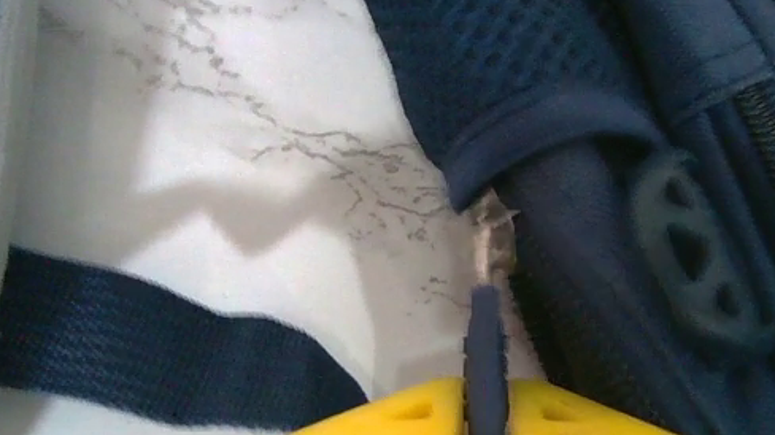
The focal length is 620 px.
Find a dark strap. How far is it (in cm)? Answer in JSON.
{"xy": [151, 356], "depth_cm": 11.8}
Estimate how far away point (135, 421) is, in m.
0.116
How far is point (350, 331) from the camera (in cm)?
13.4
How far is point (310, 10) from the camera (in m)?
0.146
